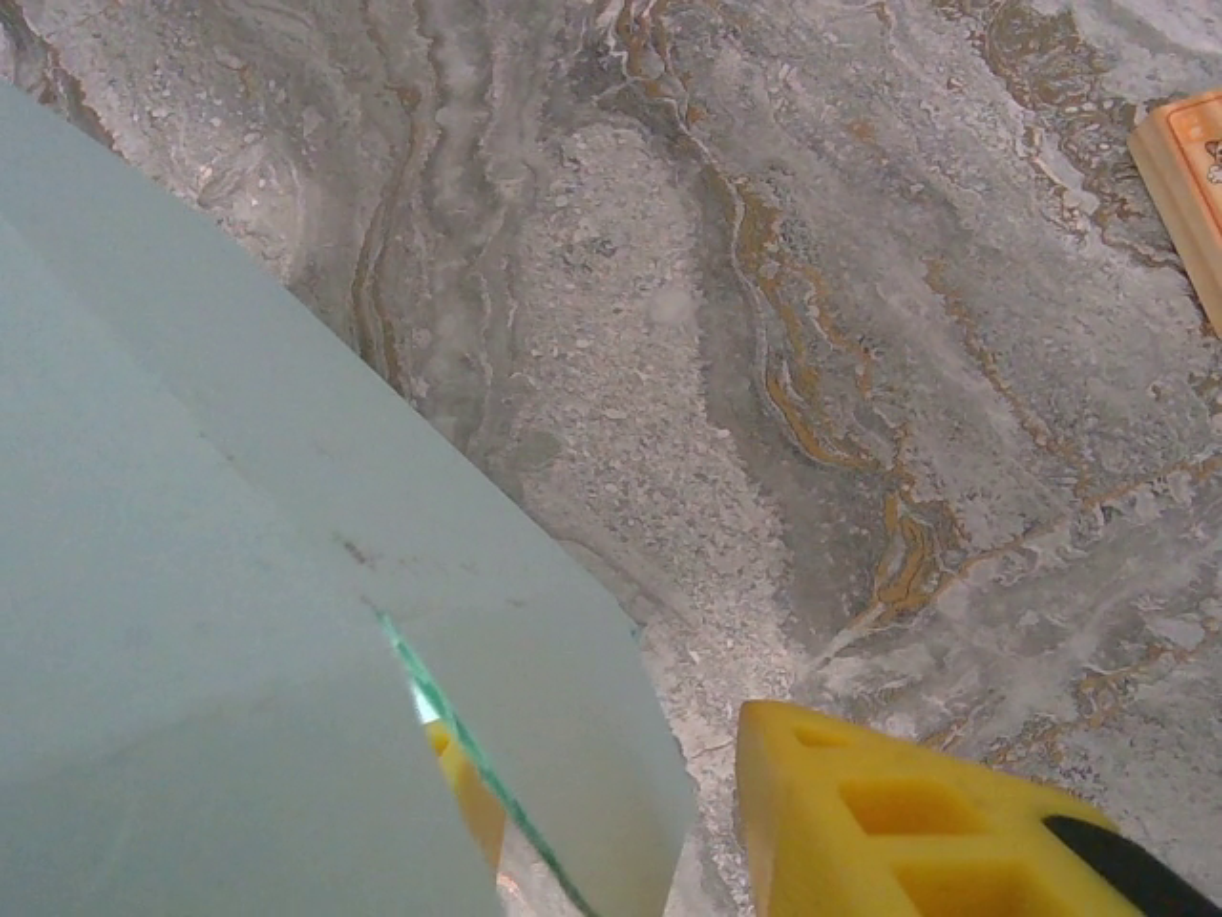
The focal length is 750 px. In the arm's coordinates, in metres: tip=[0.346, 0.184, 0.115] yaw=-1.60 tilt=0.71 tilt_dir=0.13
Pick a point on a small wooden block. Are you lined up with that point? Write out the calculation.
Small wooden block: pixel (1177, 142)
Where the gripper would land if it went straight down: (674, 699)
Offset right in the picture ~ 0.130 m
Offset up in the picture ~ 0.131 m
Picture right, in the arm's axes = (cos(yaw), sin(yaw)) = (cos(-1.60), sin(-1.60)) = (-0.029, -1.000)
Picture up, in the arm's axes = (-sin(yaw), cos(yaw)) = (1.000, -0.029)
Move = offset right * picture right + offset up * picture up = 0.130 * (-0.029, -1.000) + 0.131 * (1.000, -0.029) = (0.127, -0.134) m
New position = tip + move = (0.346, 0.184) + (0.127, -0.134) = (0.473, 0.050) m
Length of the move = sqrt(0.127**2 + (-0.134)**2) = 0.185 m
Lined up (within 0.02 m)? 0.185 >= 0.02, so no
